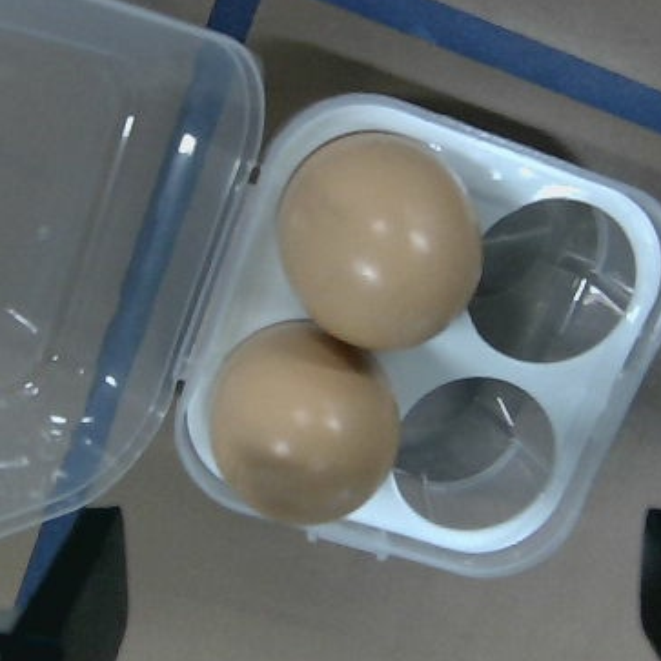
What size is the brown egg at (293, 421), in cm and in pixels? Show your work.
Actual size ≈ 4.1 cm
Edges: (218, 381), (388, 472)
Apparent size = sqrt((388 - 218)^2 + (472 - 381)^2) = 193 px
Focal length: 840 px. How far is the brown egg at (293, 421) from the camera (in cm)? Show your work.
Depth = focal length * actual size / apparent size = 840 * 4.1 / 193 = 17.8 cm
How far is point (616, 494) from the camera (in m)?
0.25
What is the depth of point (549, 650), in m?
0.26
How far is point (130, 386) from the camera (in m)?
0.22
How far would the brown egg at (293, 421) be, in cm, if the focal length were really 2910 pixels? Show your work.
Depth = focal length * actual size / apparent size = 2910 * 4.1 / 193 = 61.8 cm
